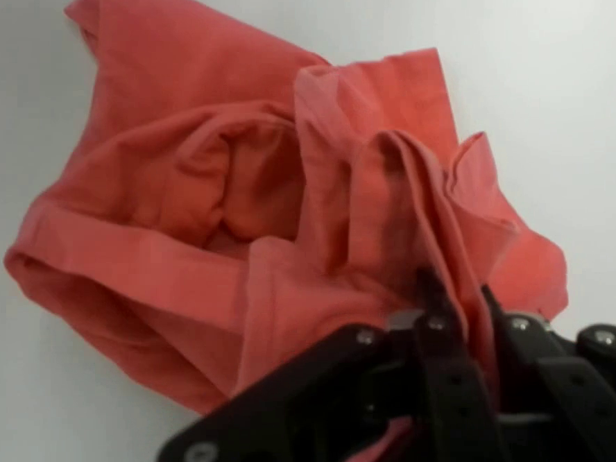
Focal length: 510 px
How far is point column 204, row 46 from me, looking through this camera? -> 26.4 cm.
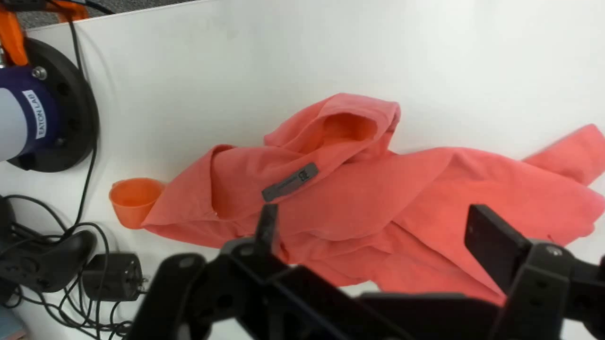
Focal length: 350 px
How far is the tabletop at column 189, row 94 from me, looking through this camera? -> 39.4 cm.
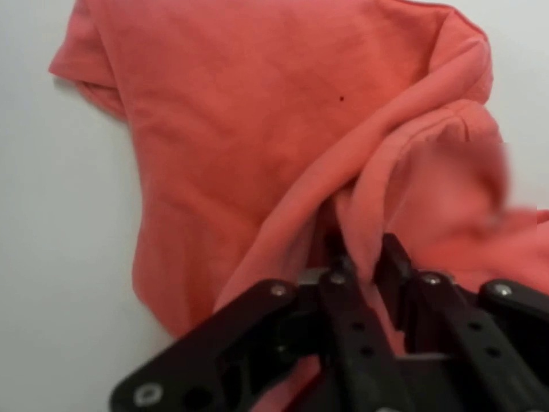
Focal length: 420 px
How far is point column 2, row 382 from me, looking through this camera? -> 22.9 cm.
